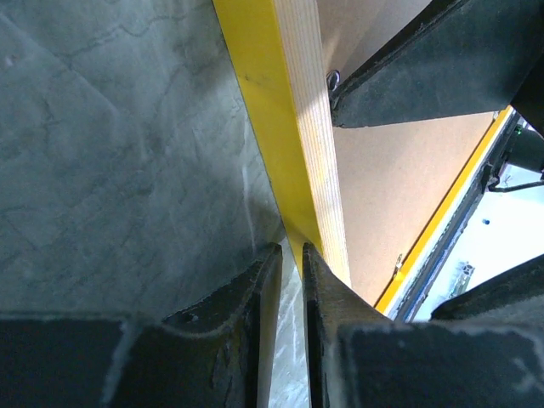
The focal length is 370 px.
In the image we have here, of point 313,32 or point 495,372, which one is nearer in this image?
point 495,372

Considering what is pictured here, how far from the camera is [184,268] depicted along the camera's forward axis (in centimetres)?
11.6

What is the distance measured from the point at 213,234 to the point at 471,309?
0.079m

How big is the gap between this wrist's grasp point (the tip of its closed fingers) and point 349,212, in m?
0.053

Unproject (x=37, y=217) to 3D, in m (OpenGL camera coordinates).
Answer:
(-0.047, -0.003, -0.078)

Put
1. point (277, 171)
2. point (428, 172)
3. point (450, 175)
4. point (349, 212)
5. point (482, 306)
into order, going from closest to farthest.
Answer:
point (482, 306) → point (277, 171) → point (349, 212) → point (428, 172) → point (450, 175)

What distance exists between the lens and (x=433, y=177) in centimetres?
27.3

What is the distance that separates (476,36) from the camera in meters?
0.109

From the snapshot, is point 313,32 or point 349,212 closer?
point 313,32

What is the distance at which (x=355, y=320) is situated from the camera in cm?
7.3

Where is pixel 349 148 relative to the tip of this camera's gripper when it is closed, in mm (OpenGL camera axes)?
(27, 43, -12)

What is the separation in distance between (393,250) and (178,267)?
0.619 ft

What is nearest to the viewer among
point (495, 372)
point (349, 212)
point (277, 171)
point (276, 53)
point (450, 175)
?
point (495, 372)

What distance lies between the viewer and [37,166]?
7.4 cm

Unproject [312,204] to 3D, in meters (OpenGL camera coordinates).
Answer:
(0.014, 0.000, -0.125)

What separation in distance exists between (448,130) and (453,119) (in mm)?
12

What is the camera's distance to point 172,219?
0.345ft

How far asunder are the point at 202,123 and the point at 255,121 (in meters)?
0.018

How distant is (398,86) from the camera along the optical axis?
0.116 metres

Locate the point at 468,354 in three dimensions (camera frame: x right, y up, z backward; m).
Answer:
(0.017, -0.013, -0.030)

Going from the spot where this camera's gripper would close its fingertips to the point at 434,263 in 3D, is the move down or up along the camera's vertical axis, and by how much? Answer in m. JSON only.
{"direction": "down", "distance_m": 0.063}

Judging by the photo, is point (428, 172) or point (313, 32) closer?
point (313, 32)

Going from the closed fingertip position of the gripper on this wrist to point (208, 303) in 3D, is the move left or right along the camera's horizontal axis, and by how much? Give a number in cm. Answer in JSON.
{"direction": "left", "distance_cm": 2.2}

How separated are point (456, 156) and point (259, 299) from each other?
27.7 cm

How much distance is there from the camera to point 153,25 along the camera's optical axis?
8.0 cm

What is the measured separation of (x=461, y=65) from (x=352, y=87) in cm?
3.9

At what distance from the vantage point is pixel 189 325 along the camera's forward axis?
0.070m
